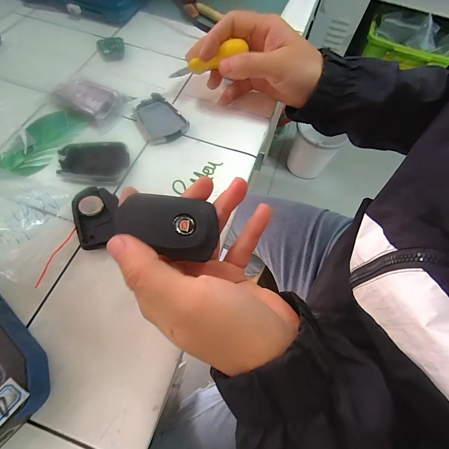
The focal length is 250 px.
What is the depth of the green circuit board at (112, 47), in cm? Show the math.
Opposite edges: (96, 47), (125, 47)
True size ~ 3.3 cm
Apparent size = 125 - 96 = 29 px
Depth = focal length * true size / apparent size = 250 * 3.3 / 29 = 28.4 cm
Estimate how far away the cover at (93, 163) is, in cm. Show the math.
Opposite edges: (58, 163), (130, 163)
True size ~ 6.3 cm
Apparent size = 130 - 58 = 72 px
Depth = focal length * true size / apparent size = 250 * 6.3 / 72 = 21.9 cm
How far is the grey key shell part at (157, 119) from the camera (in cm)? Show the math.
Opposite edges: (140, 101), (176, 139)
True size ~ 5.2 cm
Apparent size = sqrt((176 - 140)**2 + (139 - 101)**2) = 52 px
Depth = focal length * true size / apparent size = 250 * 5.2 / 52 = 25.0 cm
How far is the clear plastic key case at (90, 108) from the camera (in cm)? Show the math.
Opposite edges: (58, 86), (118, 120)
True size ~ 6.9 cm
Apparent size = sqrt((118 - 58)**2 + (120 - 86)**2) = 69 px
Depth = focal length * true size / apparent size = 250 * 6.9 / 69 = 25.0 cm
